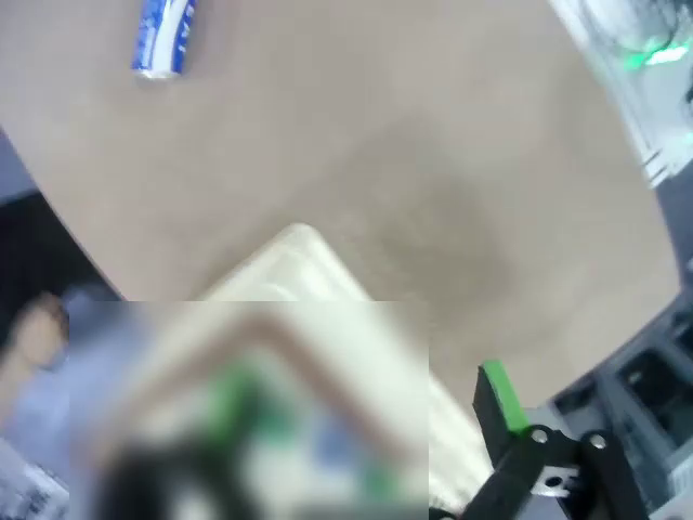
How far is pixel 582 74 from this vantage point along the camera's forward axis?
0.33m

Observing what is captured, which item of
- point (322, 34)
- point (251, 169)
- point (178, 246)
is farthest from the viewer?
point (178, 246)

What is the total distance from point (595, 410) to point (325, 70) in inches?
75.77

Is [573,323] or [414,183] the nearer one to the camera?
[414,183]

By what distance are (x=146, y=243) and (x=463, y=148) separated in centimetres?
35.2

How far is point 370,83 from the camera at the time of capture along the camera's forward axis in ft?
1.12

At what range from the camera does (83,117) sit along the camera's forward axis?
1.150 feet

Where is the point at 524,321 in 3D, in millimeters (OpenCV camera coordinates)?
(209, 63, 424)

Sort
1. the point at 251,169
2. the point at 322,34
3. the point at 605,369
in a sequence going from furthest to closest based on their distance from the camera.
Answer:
the point at 605,369
the point at 251,169
the point at 322,34

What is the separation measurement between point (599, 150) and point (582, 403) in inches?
64.07

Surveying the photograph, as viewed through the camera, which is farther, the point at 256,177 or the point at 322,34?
the point at 256,177

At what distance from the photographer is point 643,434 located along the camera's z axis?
3.143ft

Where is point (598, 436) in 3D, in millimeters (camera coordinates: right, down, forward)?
(68, 46, 84)

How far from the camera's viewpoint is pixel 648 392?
1191mm

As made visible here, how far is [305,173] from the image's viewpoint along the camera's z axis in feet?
1.23

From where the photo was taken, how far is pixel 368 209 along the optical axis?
384 mm

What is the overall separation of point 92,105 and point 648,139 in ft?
2.49

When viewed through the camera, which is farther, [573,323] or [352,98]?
[573,323]

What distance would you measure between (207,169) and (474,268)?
0.30 metres

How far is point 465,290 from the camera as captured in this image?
41.2cm

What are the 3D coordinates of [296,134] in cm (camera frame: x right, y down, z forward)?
(-4.7, -12.6, 36.0)

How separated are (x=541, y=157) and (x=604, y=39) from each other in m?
0.28

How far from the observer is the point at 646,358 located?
1198 millimetres
